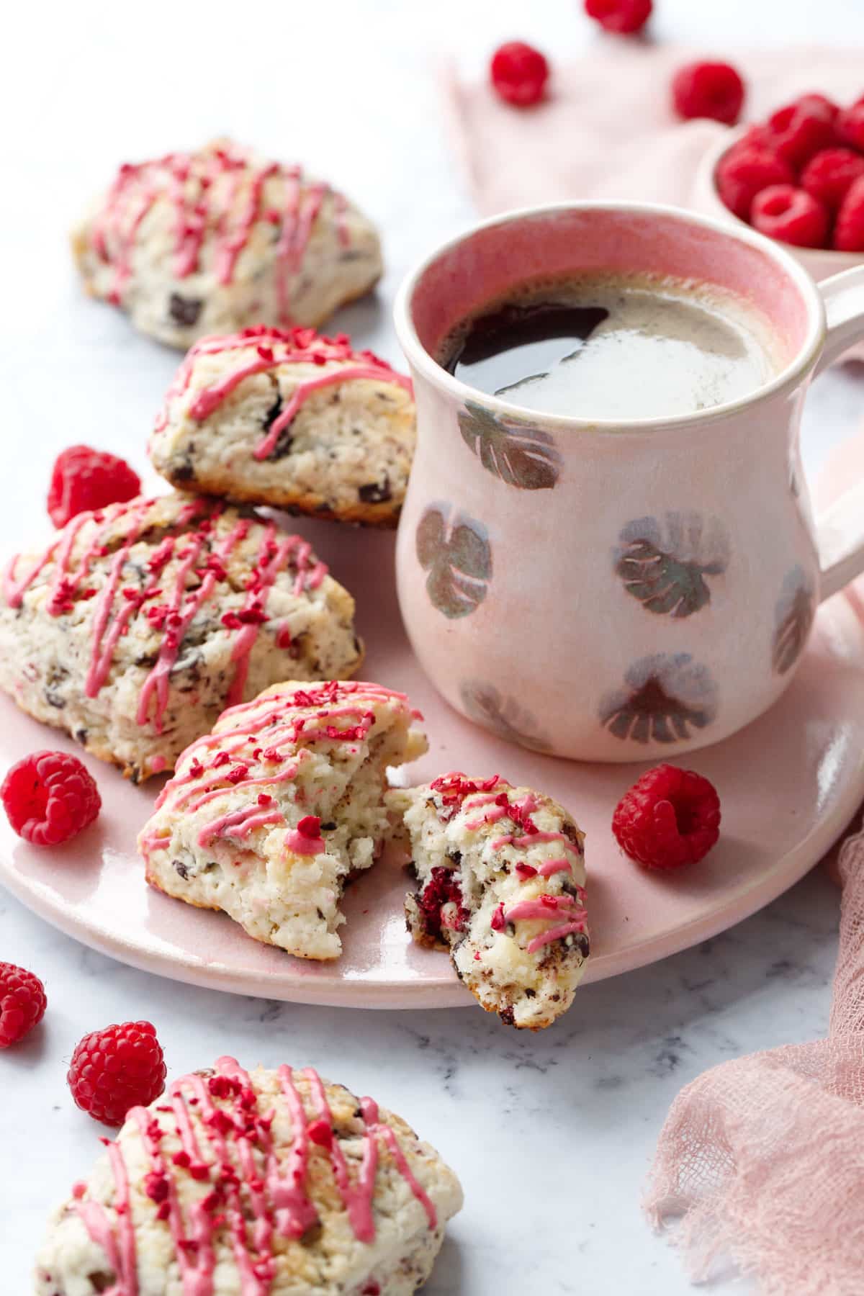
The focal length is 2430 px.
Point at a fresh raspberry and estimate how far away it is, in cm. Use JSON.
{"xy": [667, 818], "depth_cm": 44.7}
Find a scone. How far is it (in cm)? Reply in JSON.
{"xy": [223, 244], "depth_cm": 63.1}
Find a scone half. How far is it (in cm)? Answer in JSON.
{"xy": [284, 810], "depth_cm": 43.9}
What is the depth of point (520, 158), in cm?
70.6
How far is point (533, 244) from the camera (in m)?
0.489
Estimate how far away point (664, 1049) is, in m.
0.445
